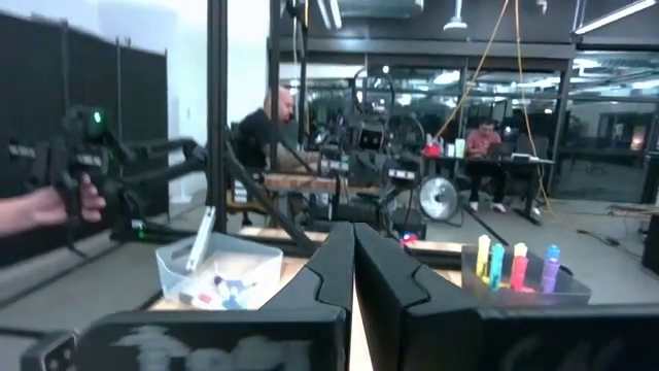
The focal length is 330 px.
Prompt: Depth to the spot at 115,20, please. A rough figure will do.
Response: 10ft

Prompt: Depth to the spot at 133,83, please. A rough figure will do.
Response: 10ft

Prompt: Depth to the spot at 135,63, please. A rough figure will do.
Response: 10ft

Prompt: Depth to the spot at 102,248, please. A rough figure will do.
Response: 9ft

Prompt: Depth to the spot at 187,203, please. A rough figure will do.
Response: 12ft

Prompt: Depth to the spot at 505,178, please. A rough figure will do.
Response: 15ft

